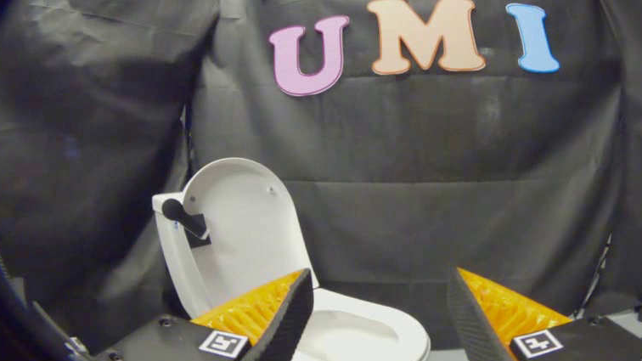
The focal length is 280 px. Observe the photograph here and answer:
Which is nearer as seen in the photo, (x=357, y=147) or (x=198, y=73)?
(x=357, y=147)

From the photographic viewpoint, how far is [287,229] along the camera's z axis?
28.25 inches

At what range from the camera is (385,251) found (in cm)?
79.6

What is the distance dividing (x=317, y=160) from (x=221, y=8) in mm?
854

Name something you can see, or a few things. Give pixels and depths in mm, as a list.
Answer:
- small black handle [183, 217]: 453 mm

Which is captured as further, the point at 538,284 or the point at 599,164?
the point at 538,284

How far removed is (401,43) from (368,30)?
0.386 feet

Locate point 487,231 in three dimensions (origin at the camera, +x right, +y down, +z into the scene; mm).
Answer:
(468, 178, 686)

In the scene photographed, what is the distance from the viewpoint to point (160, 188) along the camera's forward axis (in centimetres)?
84.8

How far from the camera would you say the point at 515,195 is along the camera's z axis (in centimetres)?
64.7

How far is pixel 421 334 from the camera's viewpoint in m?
0.418

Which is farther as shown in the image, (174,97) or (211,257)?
(174,97)

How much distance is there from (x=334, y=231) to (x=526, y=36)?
913mm

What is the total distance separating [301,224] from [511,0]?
1082 millimetres

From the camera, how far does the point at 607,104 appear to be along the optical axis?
478 millimetres

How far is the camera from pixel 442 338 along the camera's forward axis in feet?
2.478

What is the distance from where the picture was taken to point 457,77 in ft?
2.143

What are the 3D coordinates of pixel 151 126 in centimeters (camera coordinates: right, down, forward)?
(-58.4, -18.7, 79.3)
